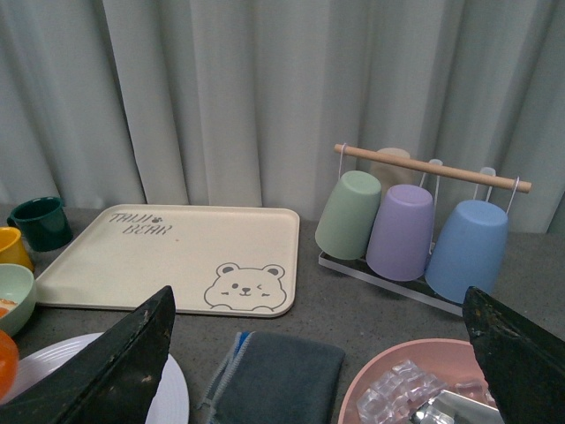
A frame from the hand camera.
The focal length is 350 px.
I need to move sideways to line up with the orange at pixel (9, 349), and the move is 29 cm to the left.
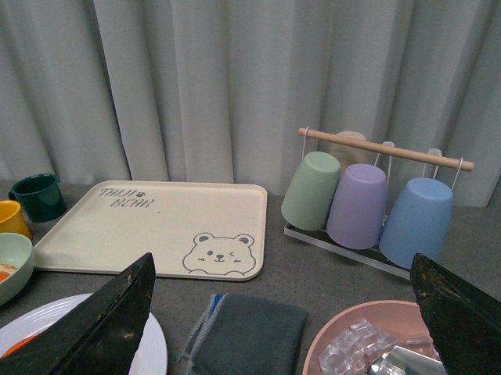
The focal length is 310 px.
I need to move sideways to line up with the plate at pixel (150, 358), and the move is 12 cm to the left.
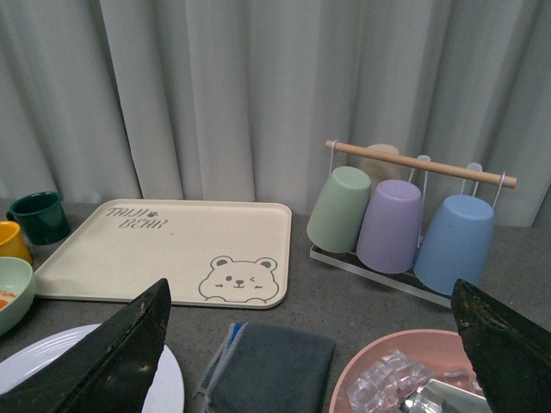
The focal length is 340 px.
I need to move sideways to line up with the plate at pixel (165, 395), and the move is 12 cm to the left.
